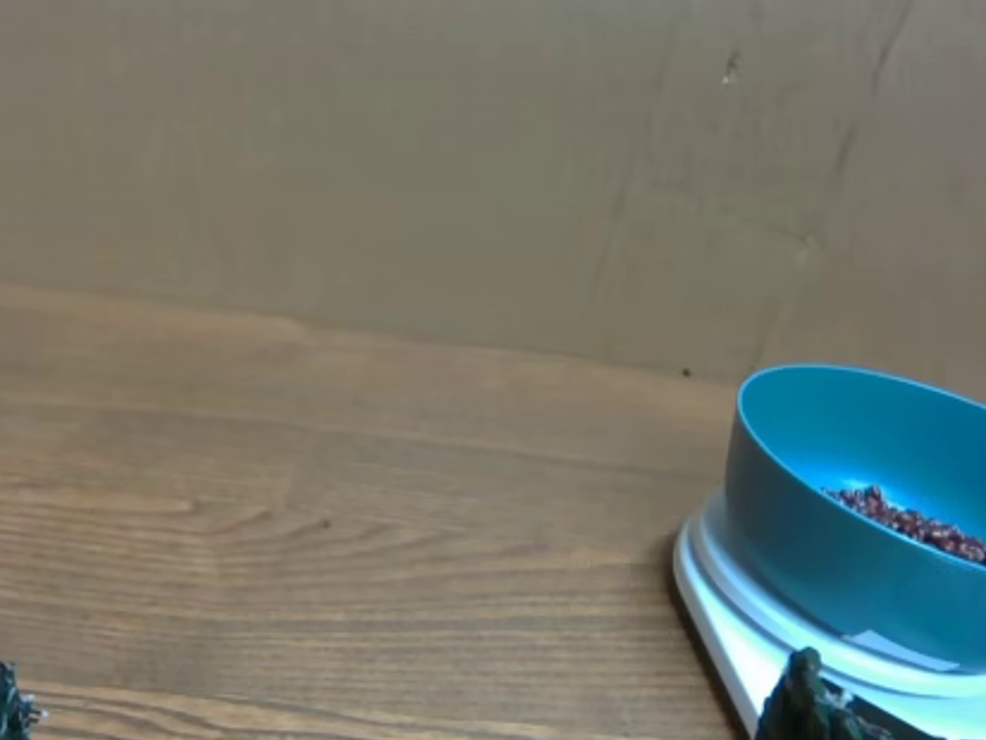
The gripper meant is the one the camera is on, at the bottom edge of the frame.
(1) Gripper needs to go left or right to reach the blue bowl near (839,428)? Tell me briefly.
Solution: Pretty sure it's right.
(2) Determine if the end effector, advanced 55 cm along its pointing direction, would still be short of the blue bowl. (yes/no)
Solution: No
